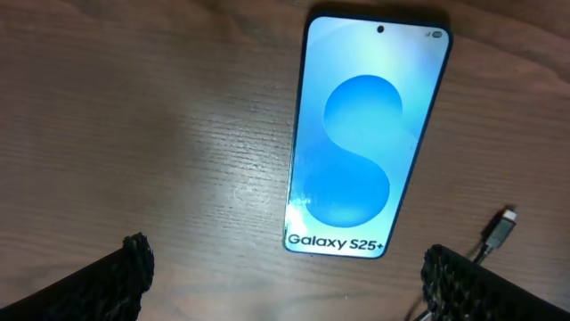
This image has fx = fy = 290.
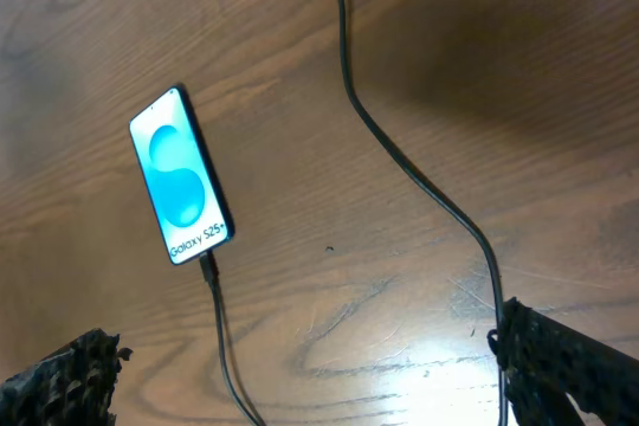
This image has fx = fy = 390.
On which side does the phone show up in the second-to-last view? right
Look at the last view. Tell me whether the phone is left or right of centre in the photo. left
